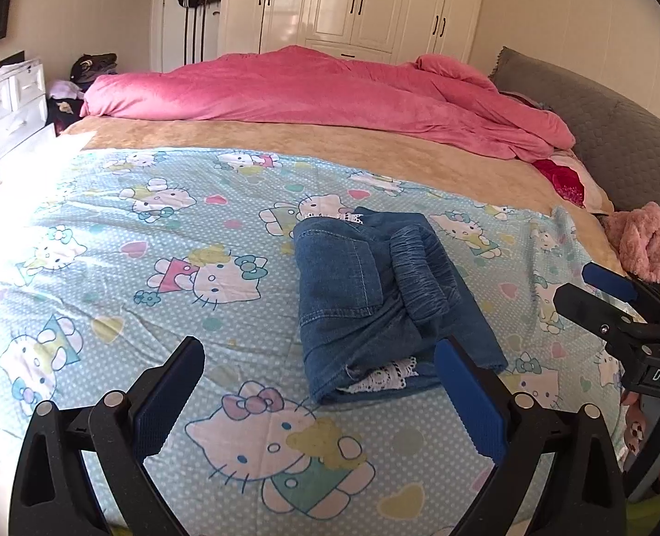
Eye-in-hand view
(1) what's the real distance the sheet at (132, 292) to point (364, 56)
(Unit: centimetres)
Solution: It comes to 269.0 cm.
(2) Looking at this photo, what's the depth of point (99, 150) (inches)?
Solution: I'd estimate 16.6 in.
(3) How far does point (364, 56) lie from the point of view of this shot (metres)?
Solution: About 2.041 m.
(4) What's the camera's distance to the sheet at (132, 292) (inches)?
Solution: About 9.3 in from the camera.
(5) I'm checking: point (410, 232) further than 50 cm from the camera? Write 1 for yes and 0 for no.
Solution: 0
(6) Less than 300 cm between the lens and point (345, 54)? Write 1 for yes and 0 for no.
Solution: 1
